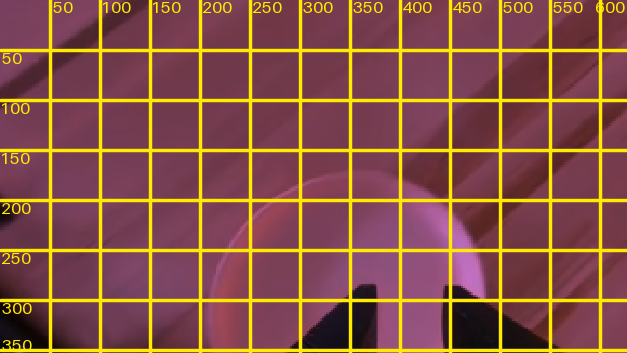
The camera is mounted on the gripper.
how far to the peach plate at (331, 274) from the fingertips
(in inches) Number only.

8.0

